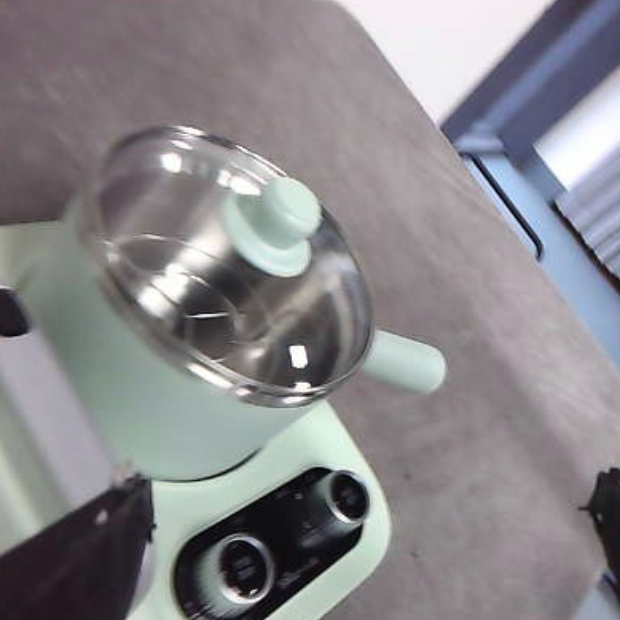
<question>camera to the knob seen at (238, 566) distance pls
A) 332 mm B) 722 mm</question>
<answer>A) 332 mm</answer>
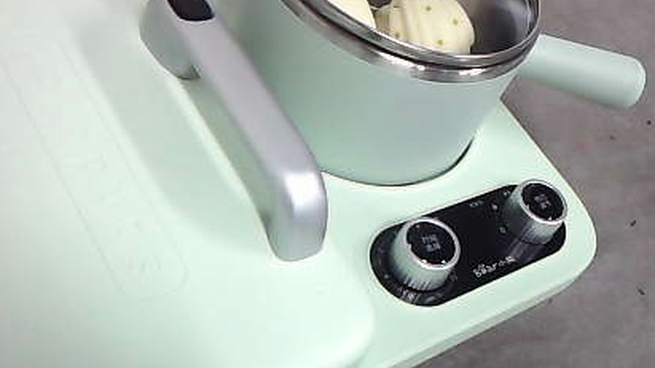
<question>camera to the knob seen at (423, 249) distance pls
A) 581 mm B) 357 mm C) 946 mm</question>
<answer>B) 357 mm</answer>
